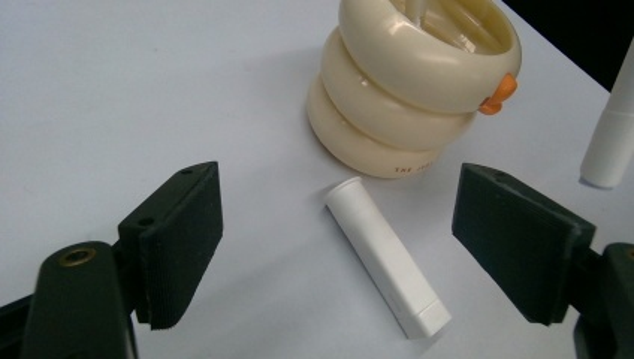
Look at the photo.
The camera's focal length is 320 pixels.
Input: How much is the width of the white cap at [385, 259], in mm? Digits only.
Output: 23
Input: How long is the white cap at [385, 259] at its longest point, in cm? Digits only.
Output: 8.7
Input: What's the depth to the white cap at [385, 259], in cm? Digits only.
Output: 16.6
